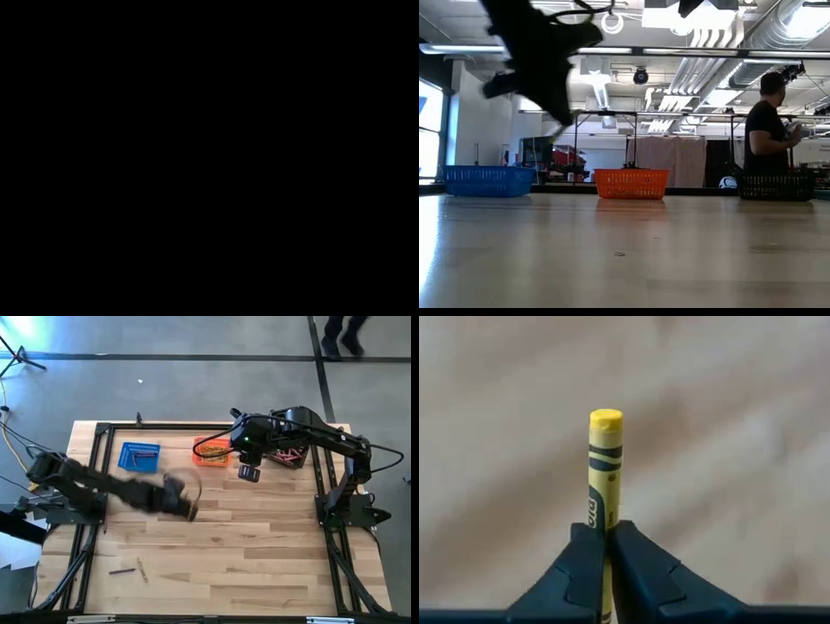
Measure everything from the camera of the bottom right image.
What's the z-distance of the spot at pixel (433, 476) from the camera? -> 7.3 inches
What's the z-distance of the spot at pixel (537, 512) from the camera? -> 7.9 inches
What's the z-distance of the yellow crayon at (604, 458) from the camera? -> 3.7 inches
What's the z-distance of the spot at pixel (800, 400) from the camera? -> 11.1 inches
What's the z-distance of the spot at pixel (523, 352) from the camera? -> 8.5 inches
